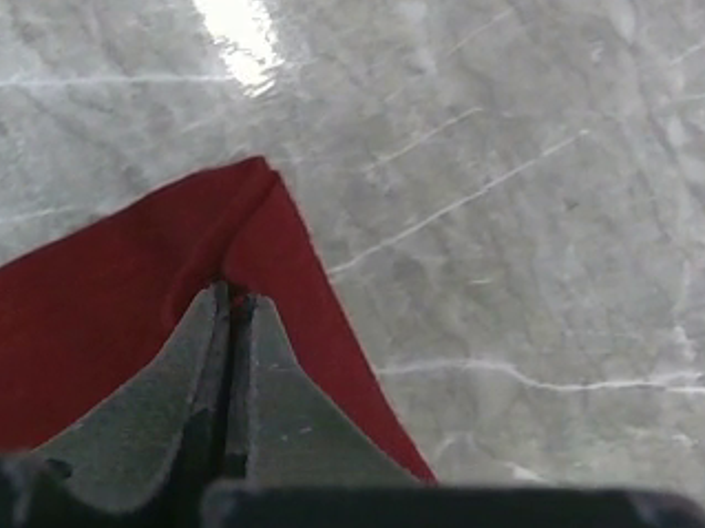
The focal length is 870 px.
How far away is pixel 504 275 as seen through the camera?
0.27m

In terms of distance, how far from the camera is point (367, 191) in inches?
9.97

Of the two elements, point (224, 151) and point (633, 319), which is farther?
point (633, 319)

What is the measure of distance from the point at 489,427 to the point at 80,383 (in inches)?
5.00

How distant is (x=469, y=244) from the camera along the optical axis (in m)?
0.26

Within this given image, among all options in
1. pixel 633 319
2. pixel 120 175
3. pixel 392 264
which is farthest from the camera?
pixel 633 319

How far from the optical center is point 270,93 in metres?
0.24

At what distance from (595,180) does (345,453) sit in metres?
0.20

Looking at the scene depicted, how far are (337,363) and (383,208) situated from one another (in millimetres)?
49

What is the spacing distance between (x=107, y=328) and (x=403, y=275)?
0.09 meters

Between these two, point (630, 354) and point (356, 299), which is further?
point (630, 354)

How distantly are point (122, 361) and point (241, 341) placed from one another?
13.9 centimetres

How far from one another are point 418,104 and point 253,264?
6.6cm

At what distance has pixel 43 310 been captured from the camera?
9.40 inches

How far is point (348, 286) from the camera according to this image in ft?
0.85

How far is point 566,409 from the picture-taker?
0.29 metres

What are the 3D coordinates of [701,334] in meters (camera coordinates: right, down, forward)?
(0.112, 0.022, 0.290)

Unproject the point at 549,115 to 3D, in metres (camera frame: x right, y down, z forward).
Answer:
(0.058, -0.044, 0.260)

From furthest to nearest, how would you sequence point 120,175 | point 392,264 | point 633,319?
1. point 633,319
2. point 392,264
3. point 120,175

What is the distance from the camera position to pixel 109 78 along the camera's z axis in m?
0.23

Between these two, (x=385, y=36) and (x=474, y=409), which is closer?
(x=385, y=36)

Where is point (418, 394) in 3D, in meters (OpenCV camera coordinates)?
(0.020, 0.040, 0.272)

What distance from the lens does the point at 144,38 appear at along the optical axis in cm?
22.9
